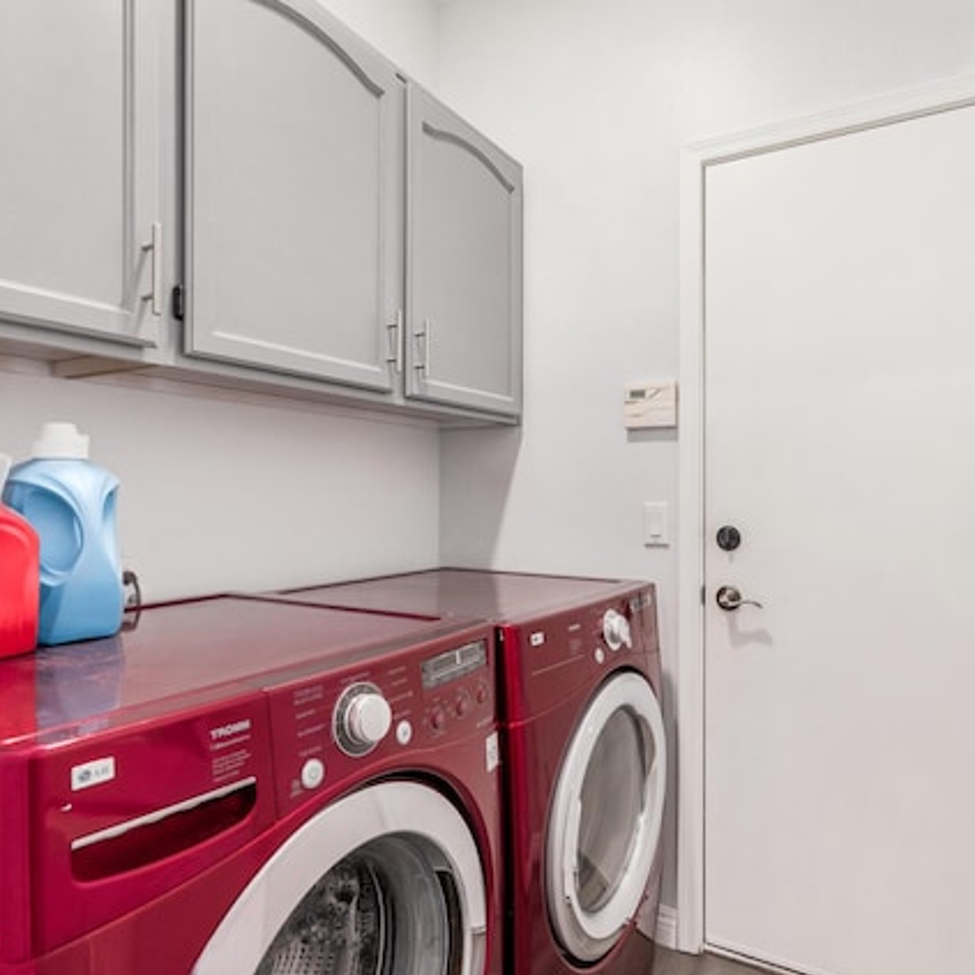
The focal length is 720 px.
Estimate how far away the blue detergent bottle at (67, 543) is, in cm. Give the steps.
Edges: (47, 422), (102, 638)
Real size: about 34.5 cm
Apparent size = sqrt((102 - 47)^2 + (638 - 422)^2) = 223 px
Distance = focal length * real size / apparent size = 720 * 34.5 / 223 = 111.4 cm
